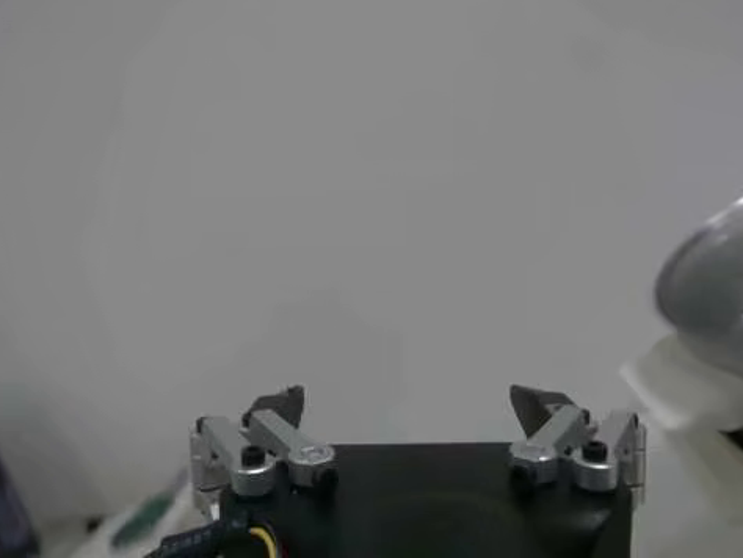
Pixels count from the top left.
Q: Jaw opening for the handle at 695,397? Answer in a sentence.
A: It measures about 3.9 cm.
